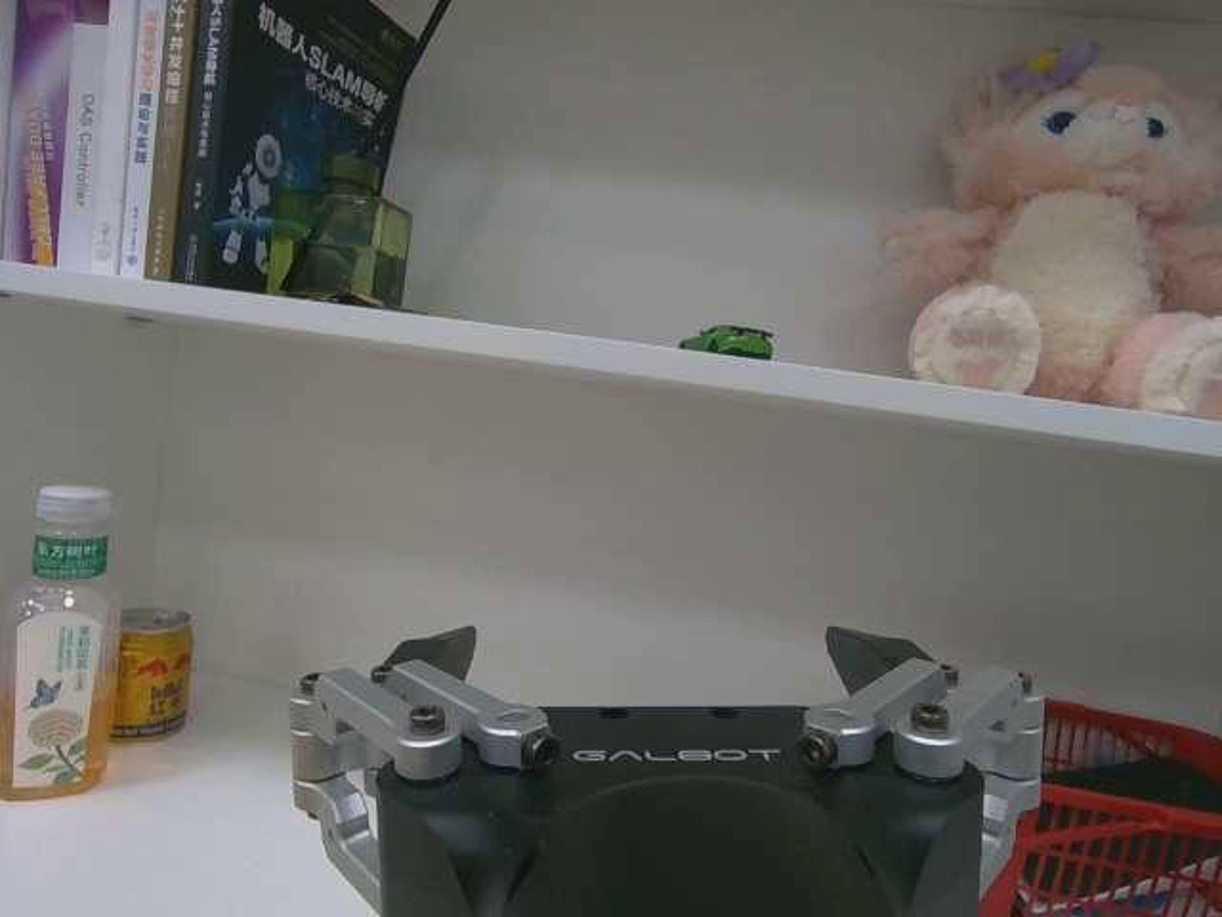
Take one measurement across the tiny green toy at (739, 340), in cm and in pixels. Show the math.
Real size ≈ 5.1 cm
Opposite edges: (695, 335), (774, 345)
Apparent size = √((774 - 695)² + (345 - 335)²) = 80 px
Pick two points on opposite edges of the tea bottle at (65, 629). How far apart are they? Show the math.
Real size ≈ 20.5 cm
Opposite edges: (47, 796), (81, 485)
Apparent size = √((81 - 47)² + (796 - 485)²) = 313 px
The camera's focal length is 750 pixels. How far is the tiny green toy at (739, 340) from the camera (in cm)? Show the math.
Distance = focal length · real size / apparent size = 750 · 5.1 / 80 = 47.8 cm
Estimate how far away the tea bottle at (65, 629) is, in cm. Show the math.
Distance = focal length · real size / apparent size = 750 · 20.5 / 313 = 49.1 cm
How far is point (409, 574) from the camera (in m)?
0.686
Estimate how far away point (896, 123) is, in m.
0.607
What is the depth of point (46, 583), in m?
0.486
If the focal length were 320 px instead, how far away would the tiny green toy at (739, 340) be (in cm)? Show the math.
Distance = focal length · real size / apparent size = 320 · 5.1 / 80 = 20.4 cm
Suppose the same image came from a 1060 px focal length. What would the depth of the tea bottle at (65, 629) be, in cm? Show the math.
Distance = focal length · real size / apparent size = 1060 · 20.5 / 313 = 69.4 cm
